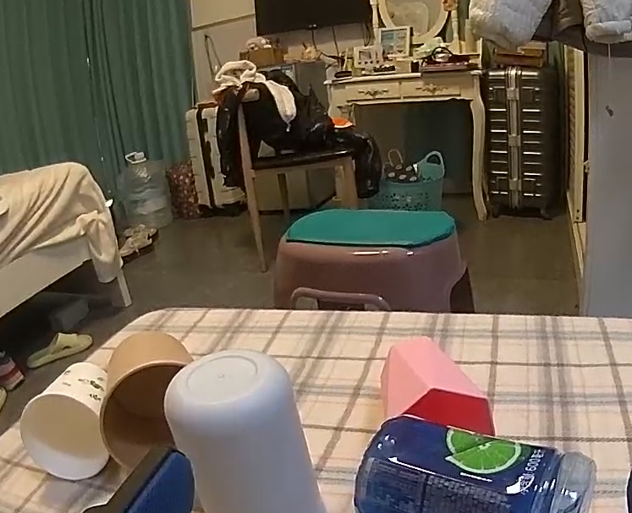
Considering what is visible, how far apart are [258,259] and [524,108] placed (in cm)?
135.7

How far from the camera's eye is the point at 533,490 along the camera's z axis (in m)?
0.193

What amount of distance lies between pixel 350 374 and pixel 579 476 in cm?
24.4

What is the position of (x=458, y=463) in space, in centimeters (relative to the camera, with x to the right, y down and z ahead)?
(6.4, 9.6, 22.0)

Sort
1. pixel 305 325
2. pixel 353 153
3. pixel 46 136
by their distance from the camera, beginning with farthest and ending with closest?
pixel 46 136
pixel 353 153
pixel 305 325

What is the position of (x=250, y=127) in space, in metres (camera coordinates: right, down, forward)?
(-0.258, -0.493, 1.950)

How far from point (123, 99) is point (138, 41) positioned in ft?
1.459

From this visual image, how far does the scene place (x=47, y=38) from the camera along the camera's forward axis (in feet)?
10.249

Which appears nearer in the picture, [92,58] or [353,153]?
[353,153]

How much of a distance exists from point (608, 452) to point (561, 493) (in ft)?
0.399

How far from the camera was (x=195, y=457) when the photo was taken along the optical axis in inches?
9.59

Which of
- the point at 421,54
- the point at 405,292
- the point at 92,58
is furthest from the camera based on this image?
the point at 92,58

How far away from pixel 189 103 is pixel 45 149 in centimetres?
107.0

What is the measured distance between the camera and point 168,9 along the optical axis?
320.4 centimetres

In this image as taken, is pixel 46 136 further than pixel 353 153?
Yes

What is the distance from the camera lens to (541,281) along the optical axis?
5.527 ft

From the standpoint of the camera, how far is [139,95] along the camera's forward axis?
353.4 cm

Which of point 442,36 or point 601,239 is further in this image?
point 442,36

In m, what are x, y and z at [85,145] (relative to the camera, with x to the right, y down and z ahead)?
(-1.747, -0.837, 3.581)

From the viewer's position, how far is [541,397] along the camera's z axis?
1.137ft

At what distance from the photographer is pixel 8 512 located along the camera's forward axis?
30.8 cm

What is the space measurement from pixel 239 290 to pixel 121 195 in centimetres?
143.7

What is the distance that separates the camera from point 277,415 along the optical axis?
247 mm
